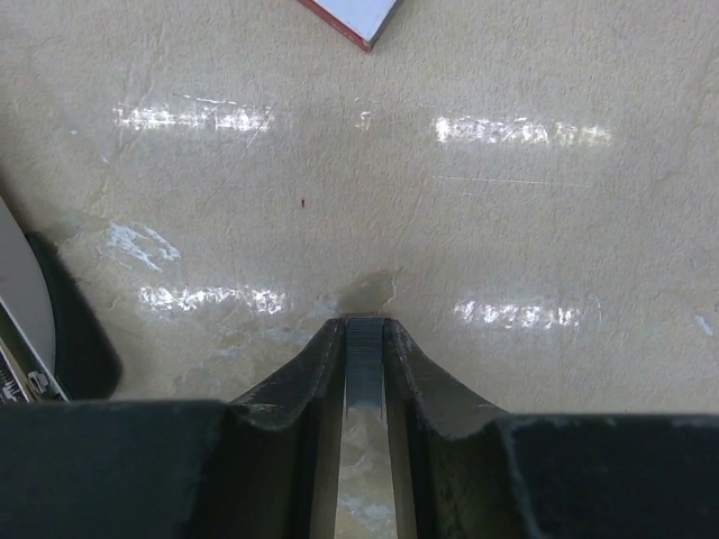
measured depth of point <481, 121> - 5.3 in
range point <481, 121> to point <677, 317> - 3.7 in
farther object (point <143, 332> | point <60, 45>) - point <143, 332>
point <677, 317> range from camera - 5.8 in
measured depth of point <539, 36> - 5.0 in
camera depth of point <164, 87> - 5.3 in
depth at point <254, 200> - 5.6 in
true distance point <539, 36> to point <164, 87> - 4.4 in
